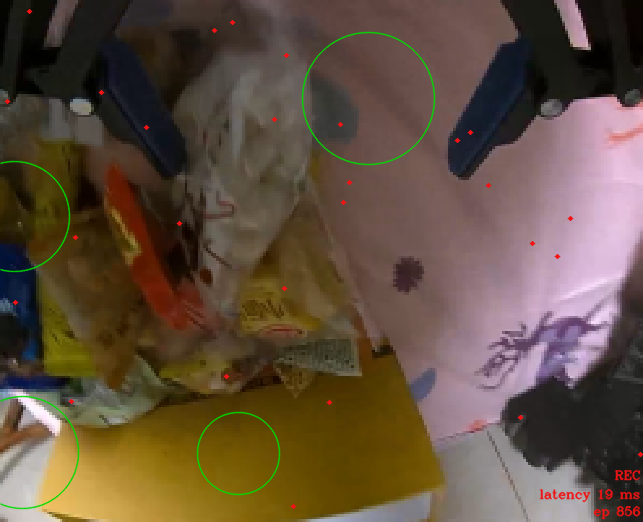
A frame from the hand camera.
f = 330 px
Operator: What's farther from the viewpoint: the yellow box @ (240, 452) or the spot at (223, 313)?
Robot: the yellow box @ (240, 452)
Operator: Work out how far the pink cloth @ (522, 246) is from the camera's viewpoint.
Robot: 216 millimetres
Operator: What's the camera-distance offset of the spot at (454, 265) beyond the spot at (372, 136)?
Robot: 52 millimetres
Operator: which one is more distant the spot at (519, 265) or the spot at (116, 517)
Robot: the spot at (519, 265)
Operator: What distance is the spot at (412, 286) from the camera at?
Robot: 217 millimetres
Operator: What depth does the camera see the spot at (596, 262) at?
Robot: 244 millimetres
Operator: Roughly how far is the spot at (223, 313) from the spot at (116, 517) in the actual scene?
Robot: 184 millimetres
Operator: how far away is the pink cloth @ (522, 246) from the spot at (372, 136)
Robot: 145 millimetres
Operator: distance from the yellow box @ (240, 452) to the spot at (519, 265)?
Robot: 239 millimetres
